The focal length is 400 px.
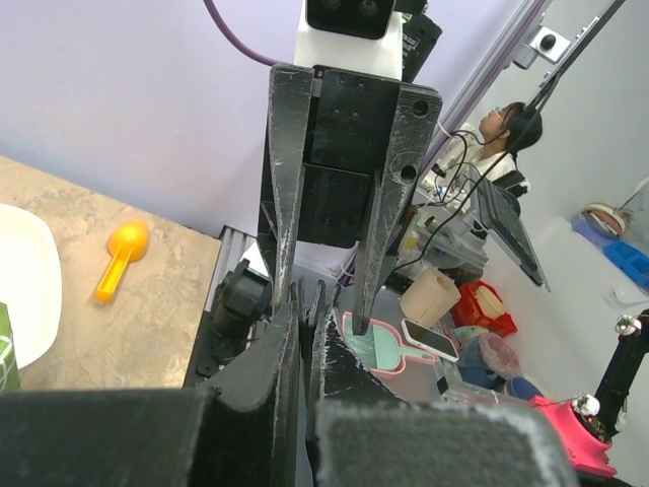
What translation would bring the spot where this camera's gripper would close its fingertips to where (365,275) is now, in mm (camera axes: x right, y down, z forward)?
(24, -11, 33)

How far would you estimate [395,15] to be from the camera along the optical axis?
8.02 inches

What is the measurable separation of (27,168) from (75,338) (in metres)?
0.39

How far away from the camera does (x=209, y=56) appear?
0.68 metres

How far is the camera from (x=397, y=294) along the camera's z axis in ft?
3.39

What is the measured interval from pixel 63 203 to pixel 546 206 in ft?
9.05

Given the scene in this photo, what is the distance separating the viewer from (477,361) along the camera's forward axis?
2.18 meters

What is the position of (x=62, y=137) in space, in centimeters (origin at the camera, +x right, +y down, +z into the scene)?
(-50.7, -20.6, 73.8)

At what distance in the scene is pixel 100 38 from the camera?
652mm

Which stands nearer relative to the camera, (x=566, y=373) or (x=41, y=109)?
(x=41, y=109)

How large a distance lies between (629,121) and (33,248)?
2928 millimetres

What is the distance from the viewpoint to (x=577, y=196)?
2617 mm

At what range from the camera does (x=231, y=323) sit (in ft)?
2.02

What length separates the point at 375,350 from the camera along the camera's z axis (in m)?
0.79

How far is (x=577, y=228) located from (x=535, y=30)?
92.95 inches

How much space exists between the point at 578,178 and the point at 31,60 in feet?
9.27

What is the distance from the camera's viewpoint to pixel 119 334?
568 millimetres

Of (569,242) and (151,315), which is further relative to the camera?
(569,242)

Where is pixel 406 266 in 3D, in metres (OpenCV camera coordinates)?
(0.205, 0.053, 1.079)

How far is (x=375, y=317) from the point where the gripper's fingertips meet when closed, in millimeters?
777

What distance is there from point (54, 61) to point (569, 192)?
2.82 metres

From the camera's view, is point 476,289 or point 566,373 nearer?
point 566,373

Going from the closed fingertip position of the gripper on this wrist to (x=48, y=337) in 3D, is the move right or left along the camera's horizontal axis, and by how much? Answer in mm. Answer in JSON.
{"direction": "left", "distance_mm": 305}

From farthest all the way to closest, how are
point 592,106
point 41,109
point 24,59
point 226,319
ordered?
1. point 592,106
2. point 41,109
3. point 24,59
4. point 226,319

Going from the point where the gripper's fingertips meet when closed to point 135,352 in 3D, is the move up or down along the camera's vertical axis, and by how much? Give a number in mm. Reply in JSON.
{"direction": "down", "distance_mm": 126}

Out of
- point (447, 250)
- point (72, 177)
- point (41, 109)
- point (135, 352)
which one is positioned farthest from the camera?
point (447, 250)

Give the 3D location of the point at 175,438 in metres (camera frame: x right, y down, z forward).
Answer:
(-0.016, 0.020, 0.040)
